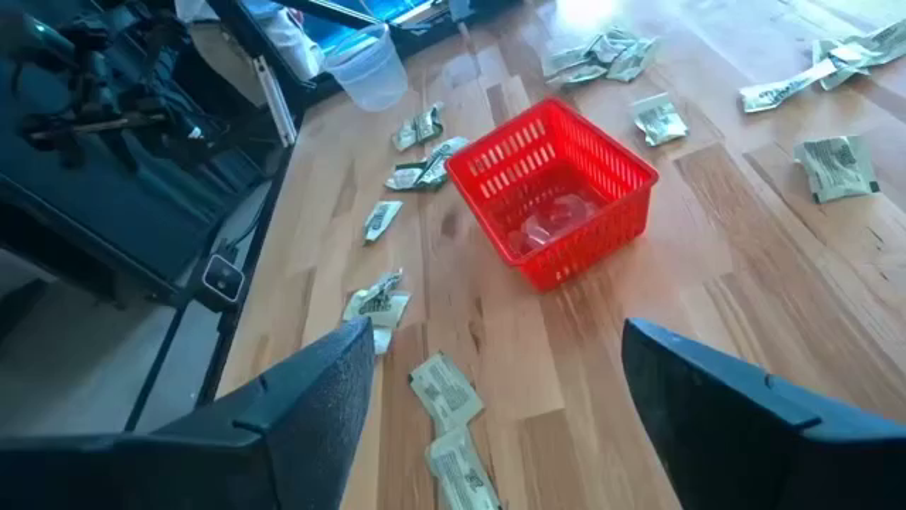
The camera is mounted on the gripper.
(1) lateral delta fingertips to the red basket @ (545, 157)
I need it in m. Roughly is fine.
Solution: right by 0.07
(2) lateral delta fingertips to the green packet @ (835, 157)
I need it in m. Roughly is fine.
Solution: right by 0.23
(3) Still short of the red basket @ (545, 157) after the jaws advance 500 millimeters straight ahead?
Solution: No
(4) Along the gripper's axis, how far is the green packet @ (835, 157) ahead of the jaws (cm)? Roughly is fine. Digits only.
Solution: 20
